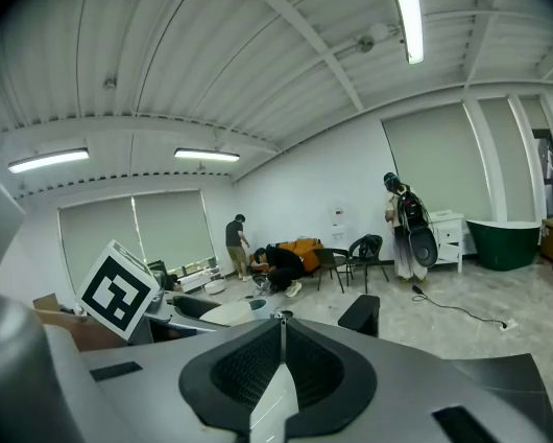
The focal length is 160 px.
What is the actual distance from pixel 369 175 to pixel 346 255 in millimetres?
1407

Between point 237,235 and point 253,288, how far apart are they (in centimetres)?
122.2

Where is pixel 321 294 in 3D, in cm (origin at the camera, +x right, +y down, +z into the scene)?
(61.9, 99.2, 197.0)

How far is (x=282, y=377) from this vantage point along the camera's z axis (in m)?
0.276

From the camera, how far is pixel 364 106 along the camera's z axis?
2.033m

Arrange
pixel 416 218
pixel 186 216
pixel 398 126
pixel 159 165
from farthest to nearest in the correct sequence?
pixel 186 216 > pixel 159 165 > pixel 398 126 > pixel 416 218

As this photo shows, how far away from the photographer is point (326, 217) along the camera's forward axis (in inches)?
113.13

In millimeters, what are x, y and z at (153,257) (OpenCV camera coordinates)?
(-2701, 718, 2967)

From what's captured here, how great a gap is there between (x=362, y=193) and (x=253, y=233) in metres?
2.820

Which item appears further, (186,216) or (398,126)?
(186,216)

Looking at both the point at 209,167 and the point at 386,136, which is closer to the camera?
the point at 386,136

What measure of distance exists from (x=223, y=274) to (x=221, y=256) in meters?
0.468

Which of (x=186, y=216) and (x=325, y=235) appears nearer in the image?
(x=325, y=235)

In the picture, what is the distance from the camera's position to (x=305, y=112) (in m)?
2.315

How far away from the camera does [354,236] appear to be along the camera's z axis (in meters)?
2.568

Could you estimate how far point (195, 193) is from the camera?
12.429ft

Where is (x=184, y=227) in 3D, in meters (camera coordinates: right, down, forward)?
(-2.192, 0.099, 3.510)

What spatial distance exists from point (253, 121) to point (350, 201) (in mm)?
2062

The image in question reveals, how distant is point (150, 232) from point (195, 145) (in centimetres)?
206.4

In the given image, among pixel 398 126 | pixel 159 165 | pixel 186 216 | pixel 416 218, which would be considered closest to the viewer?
pixel 416 218

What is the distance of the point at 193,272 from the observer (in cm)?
347.8

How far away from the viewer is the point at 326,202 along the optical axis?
112.12 inches

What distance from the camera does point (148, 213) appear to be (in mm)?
3008
